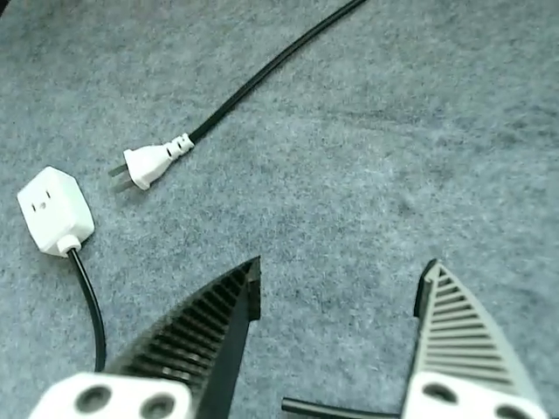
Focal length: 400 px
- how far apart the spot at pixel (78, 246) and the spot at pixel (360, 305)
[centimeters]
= 14.7
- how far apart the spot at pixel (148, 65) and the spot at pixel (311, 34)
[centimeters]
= 10.4
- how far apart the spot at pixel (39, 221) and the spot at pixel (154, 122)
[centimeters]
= 8.2
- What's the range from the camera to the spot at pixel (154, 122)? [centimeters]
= 23.3
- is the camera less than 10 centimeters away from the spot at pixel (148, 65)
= no
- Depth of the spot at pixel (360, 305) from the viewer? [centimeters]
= 16.4
